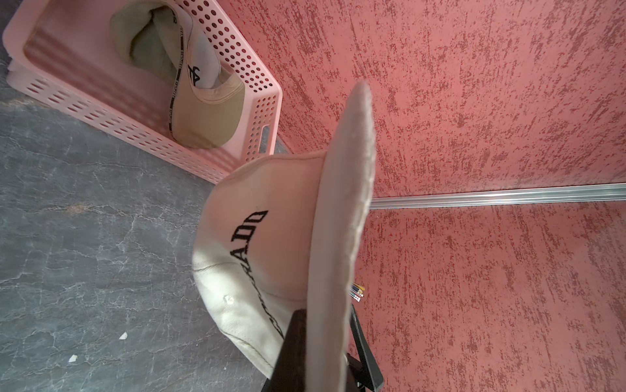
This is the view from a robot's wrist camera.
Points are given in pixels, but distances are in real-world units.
From pixel column 483, row 69 to pixel column 174, row 94 it is 52.5 cm.
Depth-wise, of the beige cap at column 203, row 102 and pixel column 151, row 291, the nearer is pixel column 151, row 291.
The depth of pixel column 483, row 69 is 40.9 cm.
Along the camera's viewing axis, pixel column 512, row 50 is 37.6 cm out.
Comparing pixel column 174, row 94 with pixel column 565, row 180, the object at greater depth is pixel column 565, row 180.
Checking pixel column 548, row 373 against pixel column 102, row 225, the farther from the camera turns out to be pixel column 548, row 373.
